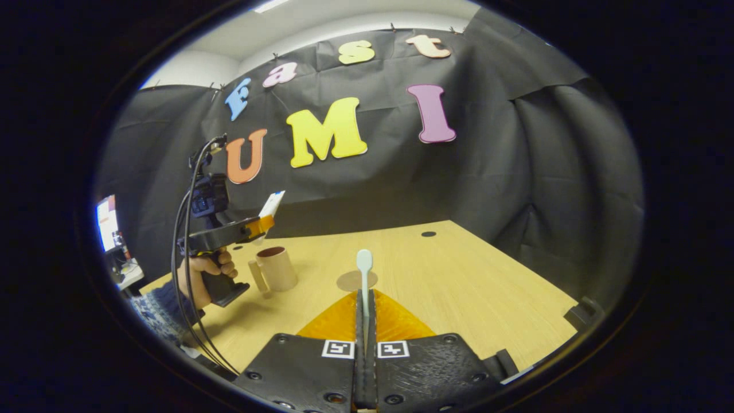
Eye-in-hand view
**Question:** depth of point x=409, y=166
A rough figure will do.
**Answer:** 0.70 m.

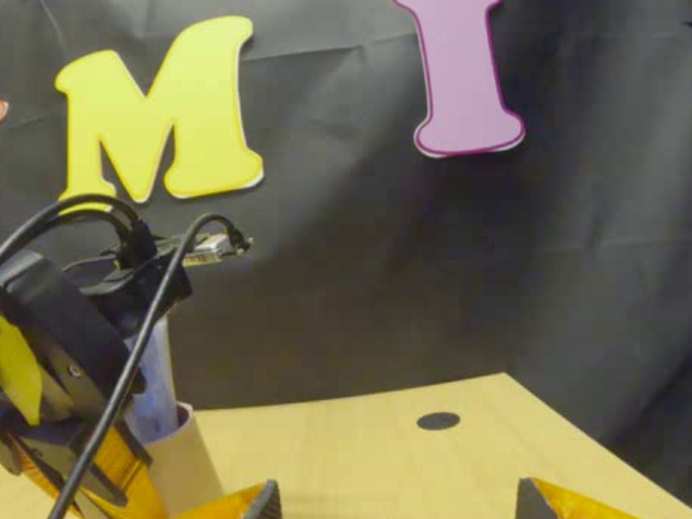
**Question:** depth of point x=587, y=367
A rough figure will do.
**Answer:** 0.64 m.

